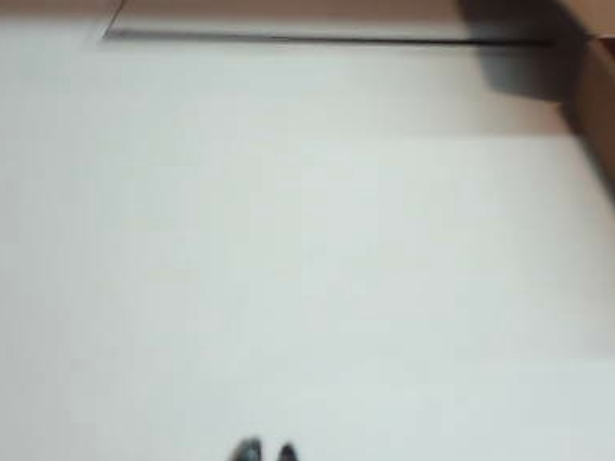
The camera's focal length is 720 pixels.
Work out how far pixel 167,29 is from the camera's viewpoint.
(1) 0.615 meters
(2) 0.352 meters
1
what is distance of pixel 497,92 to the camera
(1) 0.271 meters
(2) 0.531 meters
2
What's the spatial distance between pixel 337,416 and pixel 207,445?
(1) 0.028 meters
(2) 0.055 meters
2
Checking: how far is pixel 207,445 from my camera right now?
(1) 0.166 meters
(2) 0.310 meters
2
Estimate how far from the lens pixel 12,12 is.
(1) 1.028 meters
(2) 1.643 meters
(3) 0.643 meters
3
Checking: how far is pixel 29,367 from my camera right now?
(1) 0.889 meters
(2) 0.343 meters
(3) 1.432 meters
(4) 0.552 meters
2
